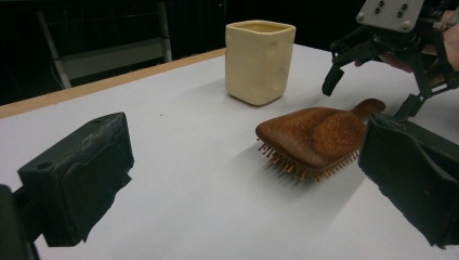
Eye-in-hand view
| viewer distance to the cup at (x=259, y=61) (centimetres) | 32 |
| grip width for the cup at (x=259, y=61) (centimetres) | 10 |
